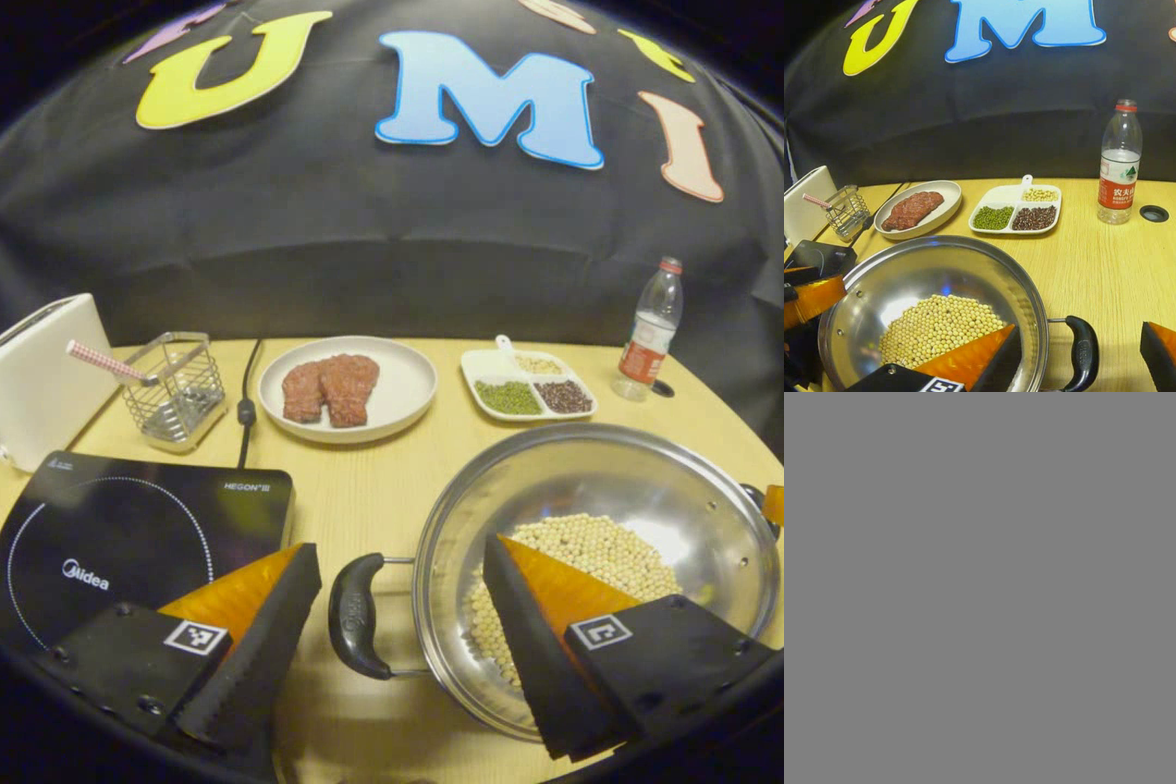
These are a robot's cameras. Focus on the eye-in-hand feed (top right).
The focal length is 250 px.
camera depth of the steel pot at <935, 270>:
0.29 meters
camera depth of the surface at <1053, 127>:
0.47 meters
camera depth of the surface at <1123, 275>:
0.24 meters
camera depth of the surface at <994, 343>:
0.11 meters
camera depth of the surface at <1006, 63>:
0.44 meters
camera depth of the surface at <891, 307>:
0.28 meters
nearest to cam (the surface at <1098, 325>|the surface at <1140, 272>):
the surface at <1098, 325>
